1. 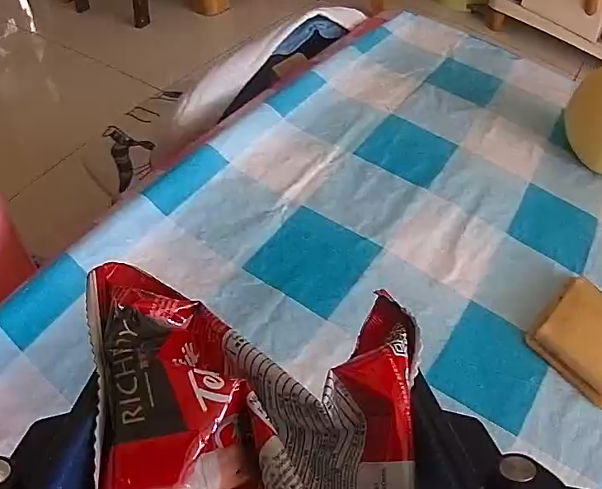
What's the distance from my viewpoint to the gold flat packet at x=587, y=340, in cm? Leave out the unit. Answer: 23.5
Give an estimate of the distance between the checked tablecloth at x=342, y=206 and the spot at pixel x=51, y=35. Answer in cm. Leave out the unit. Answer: 147.9
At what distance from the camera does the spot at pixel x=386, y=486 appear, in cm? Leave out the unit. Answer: 8.7
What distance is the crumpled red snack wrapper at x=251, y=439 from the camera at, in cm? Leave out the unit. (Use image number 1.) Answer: 9.5
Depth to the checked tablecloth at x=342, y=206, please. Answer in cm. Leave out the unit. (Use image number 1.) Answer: 30.0
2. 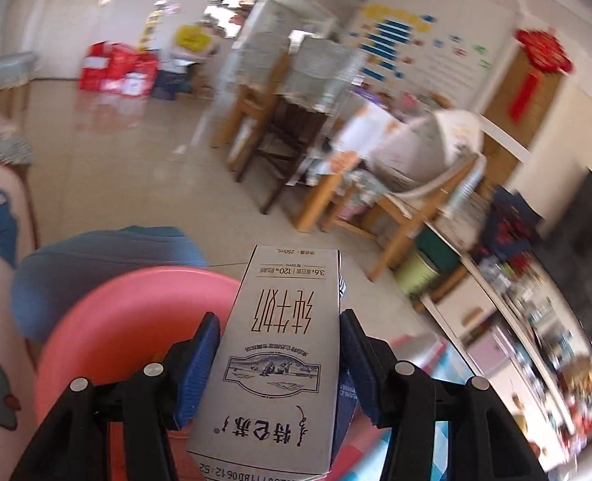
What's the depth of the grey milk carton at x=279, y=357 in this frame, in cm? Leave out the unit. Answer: 10.3
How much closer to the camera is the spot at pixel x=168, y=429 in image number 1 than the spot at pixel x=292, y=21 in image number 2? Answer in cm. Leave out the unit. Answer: 325.6
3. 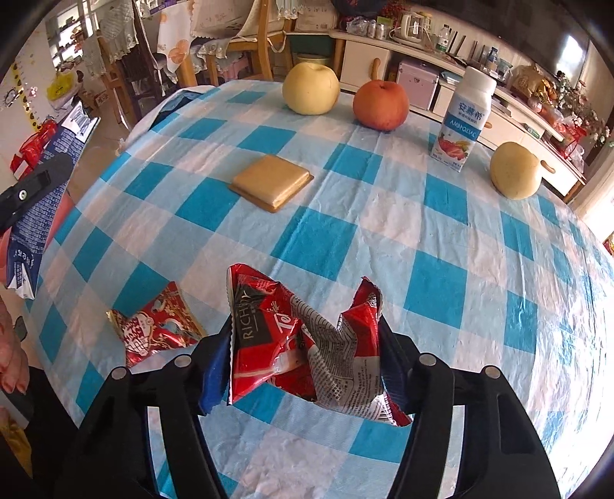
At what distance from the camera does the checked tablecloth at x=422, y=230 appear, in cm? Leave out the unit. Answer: 20.0
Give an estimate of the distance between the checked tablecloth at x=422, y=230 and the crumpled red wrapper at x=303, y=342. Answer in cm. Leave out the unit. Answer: 16.1
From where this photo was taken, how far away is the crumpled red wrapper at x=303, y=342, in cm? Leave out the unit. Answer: 9.6
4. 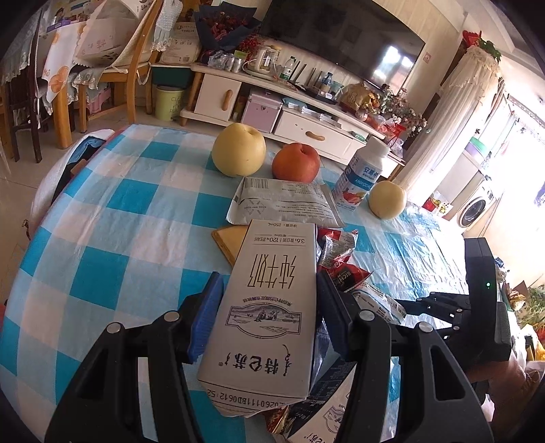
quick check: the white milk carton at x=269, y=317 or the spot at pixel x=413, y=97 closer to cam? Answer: white milk carton at x=269, y=317
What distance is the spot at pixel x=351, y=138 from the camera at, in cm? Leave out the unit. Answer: 134.5
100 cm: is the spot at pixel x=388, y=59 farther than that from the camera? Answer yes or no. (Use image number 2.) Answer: Yes
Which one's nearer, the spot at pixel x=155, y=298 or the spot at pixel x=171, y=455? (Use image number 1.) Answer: spot at pixel x=171, y=455
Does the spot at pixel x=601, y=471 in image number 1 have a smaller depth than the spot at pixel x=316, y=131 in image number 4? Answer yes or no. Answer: Yes
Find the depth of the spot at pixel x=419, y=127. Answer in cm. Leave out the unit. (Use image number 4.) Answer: 128.7
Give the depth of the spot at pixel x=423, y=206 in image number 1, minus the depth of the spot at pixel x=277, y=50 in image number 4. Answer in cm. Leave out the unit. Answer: -78.2
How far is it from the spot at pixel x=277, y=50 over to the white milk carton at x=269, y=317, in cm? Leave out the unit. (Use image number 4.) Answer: 158.6
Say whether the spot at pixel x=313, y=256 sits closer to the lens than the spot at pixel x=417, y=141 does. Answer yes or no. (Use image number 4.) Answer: Yes
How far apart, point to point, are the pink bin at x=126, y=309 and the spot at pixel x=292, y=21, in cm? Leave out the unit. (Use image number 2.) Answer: 484.2
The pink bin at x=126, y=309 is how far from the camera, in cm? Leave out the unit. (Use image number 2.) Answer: 18.8
